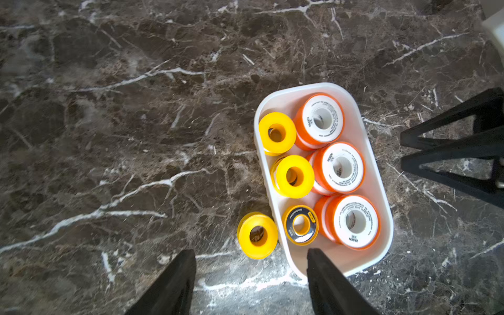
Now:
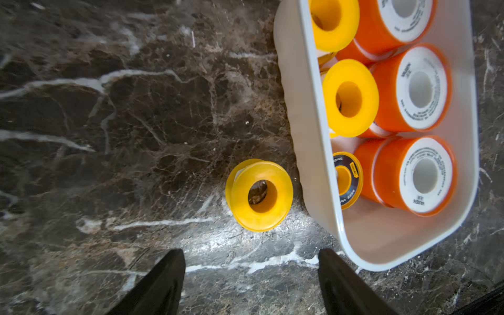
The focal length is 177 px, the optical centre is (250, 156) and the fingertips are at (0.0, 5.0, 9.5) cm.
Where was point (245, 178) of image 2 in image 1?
[247, 225]
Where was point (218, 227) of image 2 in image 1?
[234, 258]
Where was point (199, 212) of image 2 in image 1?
[222, 248]
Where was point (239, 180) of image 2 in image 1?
[243, 227]
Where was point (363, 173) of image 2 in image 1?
[318, 219]
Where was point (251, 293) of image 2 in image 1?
[259, 306]
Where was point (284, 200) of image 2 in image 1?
[272, 238]
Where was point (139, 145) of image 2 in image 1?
[188, 211]
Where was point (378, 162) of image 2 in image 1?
[326, 212]
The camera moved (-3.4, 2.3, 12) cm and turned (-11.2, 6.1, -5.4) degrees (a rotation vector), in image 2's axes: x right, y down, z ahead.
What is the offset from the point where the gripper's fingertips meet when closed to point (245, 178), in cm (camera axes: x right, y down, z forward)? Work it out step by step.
Same point in image 1: (247, 225)
Lens distortion: small, but non-square pixels can throw off triangulation
Depth by eye ≈ 14.3 cm
Right of the camera ≈ -0.4 cm
Down from the camera ≈ 1.6 cm
Offset = (right, down, depth) - fingertips = (-0.4, 1.6, 14.3) - (0.0, 5.0, 9.5) = (-0.4, -3.4, 4.8) cm
Between the fingers? no
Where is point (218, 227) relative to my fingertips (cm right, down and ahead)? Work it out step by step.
Same point in image 1: (234, 258)
Lens distortion: small, but non-square pixels can throw off triangulation
Depth by eye ≈ 16.7 cm
Right of the camera ≈ -3.0 cm
Down from the camera ≈ 6.3 cm
Offset = (right, down, depth) - fingertips = (-3.0, 6.3, 16.7) - (0.0, 5.0, 9.5) = (-3.0, 1.3, 7.2) cm
Between the fingers? no
